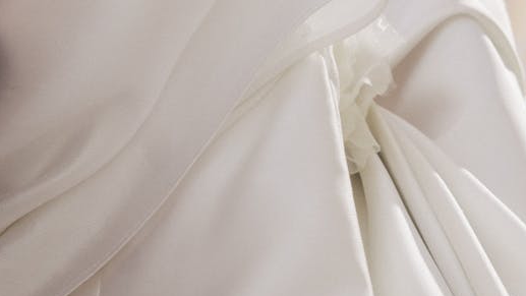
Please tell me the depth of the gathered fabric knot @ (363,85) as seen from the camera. 769mm
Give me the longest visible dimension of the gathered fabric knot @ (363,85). 76mm
